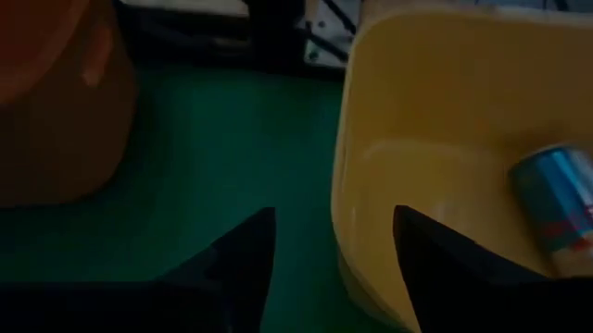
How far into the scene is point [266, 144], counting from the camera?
27.4 cm
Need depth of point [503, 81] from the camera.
21.3 cm
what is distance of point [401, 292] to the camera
20.6 cm
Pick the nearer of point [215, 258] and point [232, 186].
point [215, 258]
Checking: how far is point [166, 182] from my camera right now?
25.5 cm
